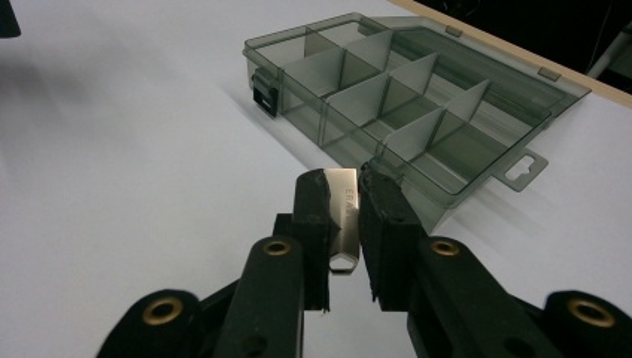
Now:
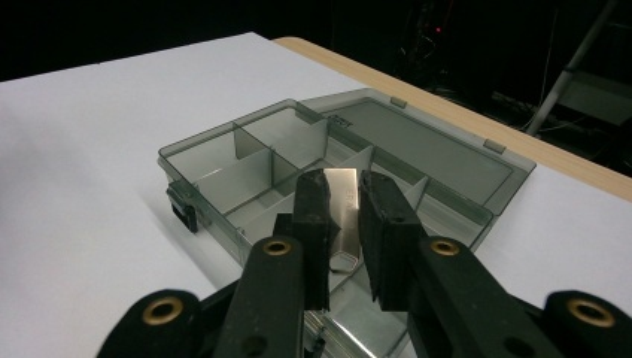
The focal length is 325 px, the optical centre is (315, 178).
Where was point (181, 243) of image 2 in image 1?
[263, 125]
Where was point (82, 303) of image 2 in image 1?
[187, 159]
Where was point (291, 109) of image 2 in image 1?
[355, 23]
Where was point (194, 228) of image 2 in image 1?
[274, 113]
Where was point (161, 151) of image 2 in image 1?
[248, 42]
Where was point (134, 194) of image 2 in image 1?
[216, 86]
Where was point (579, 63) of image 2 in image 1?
out of view
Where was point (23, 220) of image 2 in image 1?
[126, 97]
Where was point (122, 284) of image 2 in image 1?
[217, 149]
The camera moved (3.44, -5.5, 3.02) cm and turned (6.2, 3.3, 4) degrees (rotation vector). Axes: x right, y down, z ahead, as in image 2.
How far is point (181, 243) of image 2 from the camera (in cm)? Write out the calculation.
Same point in image 1: (263, 125)
Lens distortion: small
Corrected for the turn = (263, 125) rotated by (-6.2, -3.3, -4) degrees = (242, 165)
Disparity in y = 165 - 243 = -78 px
Pixels from centre = 165 - 178 = -13 px
Depth = (focal length * move down - pixels from centre * move ahead) / disparity = (325 * (-5.5) - (-13) * 3.02) / (-78) = (-1787.5 - (-39.26)) / (-78) = -1748.24 / (-78) = 22.4 cm
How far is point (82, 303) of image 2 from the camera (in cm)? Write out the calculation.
Same point in image 1: (187, 159)
Lens distortion: small
Corrected for the turn = (187, 159) rotated by (-6.2, -3.3, -4) degrees = (165, 204)
Disparity in y = 204 - 303 = -99 px
Pixels from centre = 204 - 178 = 26 px
Depth = (focal length * move down - pixels from centre * move ahead) / disparity = (325 * (-5.5) - 26 * 3.02) / (-99) = (-1787.5 - 78.52) / (-99) = -1866.02 / (-99) = 18.8 cm
